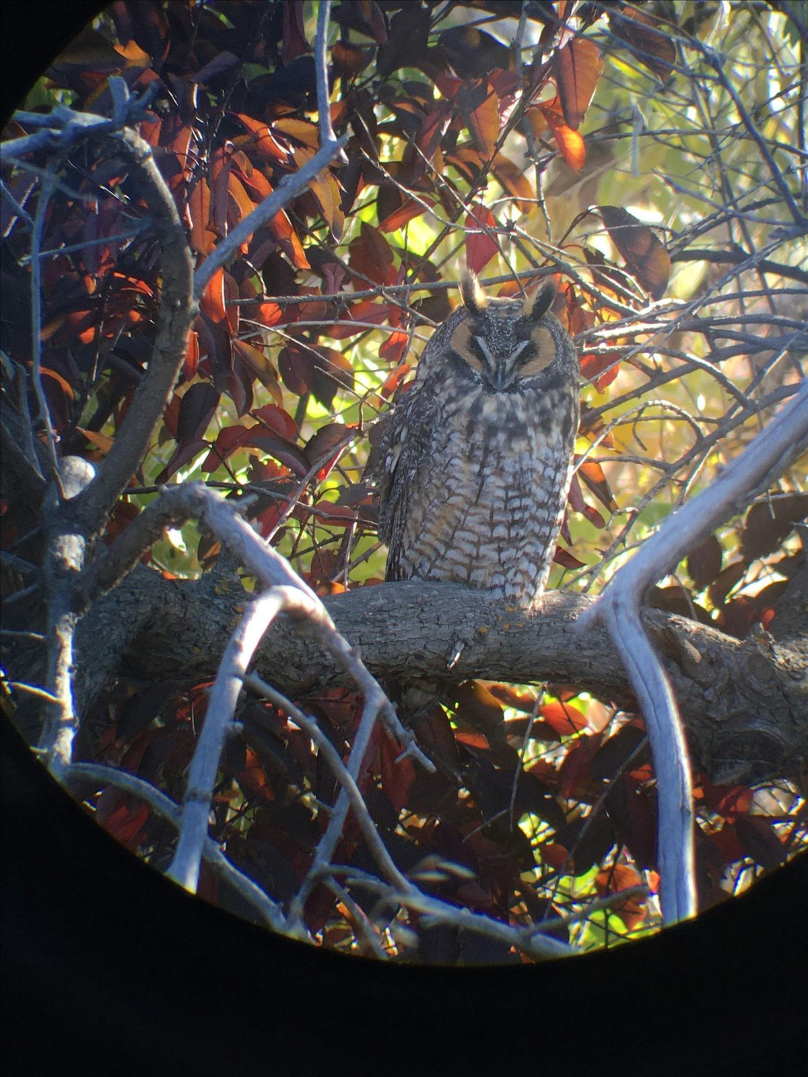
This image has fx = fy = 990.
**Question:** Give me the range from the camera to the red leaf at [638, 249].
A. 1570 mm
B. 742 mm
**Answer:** B

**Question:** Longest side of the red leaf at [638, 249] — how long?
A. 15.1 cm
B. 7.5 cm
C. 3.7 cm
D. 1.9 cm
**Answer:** B

